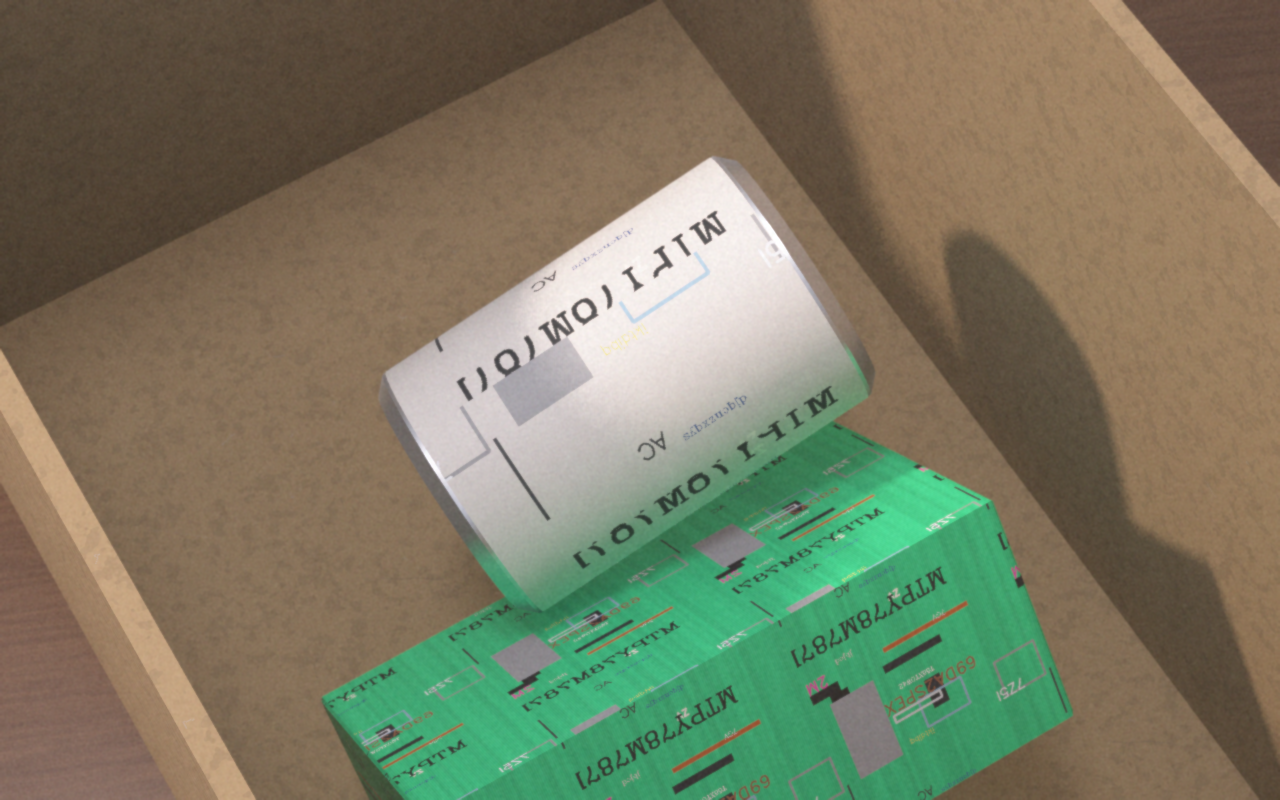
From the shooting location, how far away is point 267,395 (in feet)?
2.75

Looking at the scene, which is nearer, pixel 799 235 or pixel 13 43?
pixel 13 43

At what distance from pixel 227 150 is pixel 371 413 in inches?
3.54

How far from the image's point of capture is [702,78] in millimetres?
891

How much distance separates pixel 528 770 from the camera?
664 mm

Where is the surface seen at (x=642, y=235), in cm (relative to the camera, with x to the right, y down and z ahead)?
(0.1, -4.1, 70.9)

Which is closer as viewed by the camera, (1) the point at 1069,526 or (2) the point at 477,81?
(1) the point at 1069,526

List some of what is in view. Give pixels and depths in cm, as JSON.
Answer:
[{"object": "can", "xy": [626, 384], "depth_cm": 69.5}]

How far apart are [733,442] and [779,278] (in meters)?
0.04

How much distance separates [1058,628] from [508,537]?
18.4 cm

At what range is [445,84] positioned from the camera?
2.879 ft

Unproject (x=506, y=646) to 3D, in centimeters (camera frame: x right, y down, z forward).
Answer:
(-3.4, 6.3, 72.7)

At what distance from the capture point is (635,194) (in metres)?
0.87

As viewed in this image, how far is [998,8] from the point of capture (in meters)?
0.68

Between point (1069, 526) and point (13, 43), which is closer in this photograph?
point (13, 43)

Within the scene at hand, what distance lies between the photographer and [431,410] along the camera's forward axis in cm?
70.2

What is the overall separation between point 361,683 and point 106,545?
176 millimetres

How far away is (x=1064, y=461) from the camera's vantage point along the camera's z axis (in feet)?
2.57
